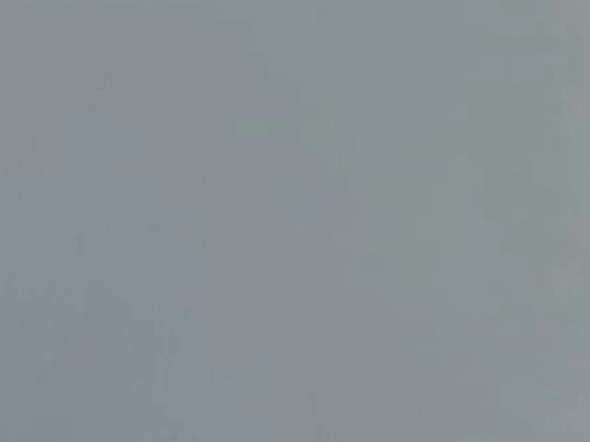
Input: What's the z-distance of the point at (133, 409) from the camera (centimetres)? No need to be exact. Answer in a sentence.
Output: I'd estimate 51 centimetres.
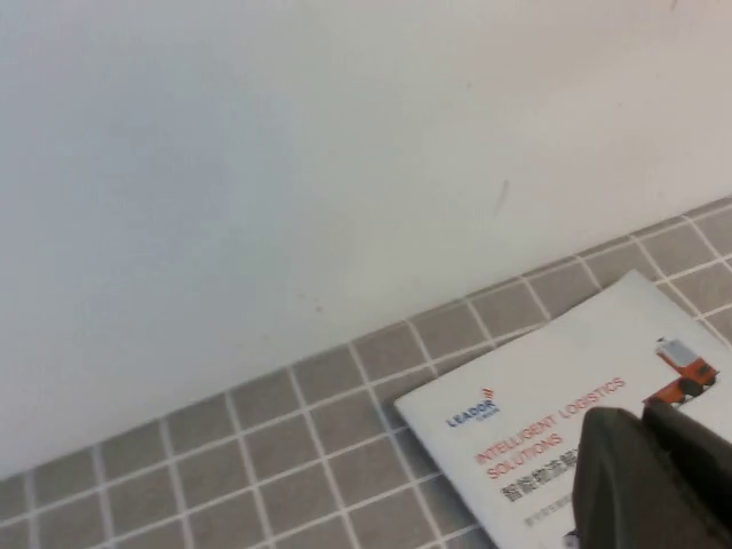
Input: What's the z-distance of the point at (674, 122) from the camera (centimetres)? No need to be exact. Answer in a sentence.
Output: I'd estimate 52 centimetres.
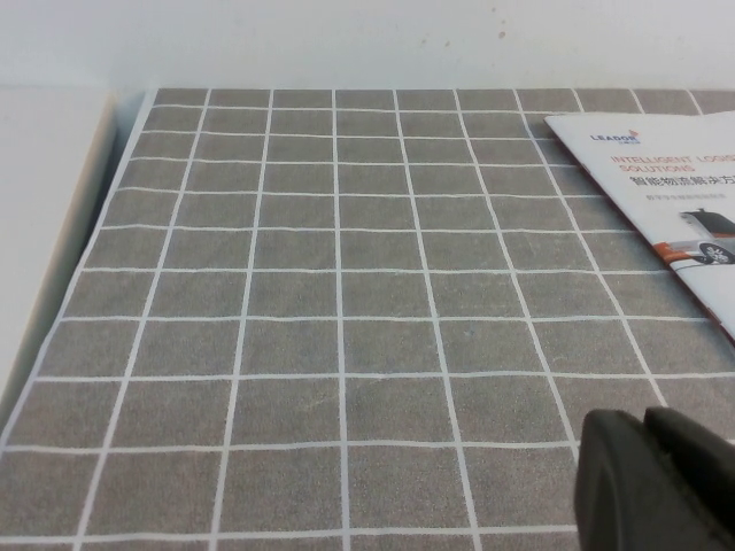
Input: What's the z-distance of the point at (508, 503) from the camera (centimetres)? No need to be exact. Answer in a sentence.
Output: I'd estimate 28 centimetres.
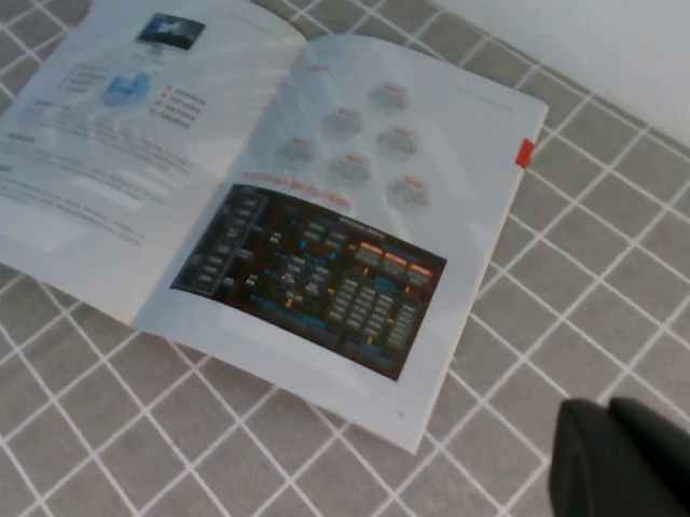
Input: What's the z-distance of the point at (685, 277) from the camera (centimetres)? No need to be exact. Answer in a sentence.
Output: I'd estimate 43 centimetres.
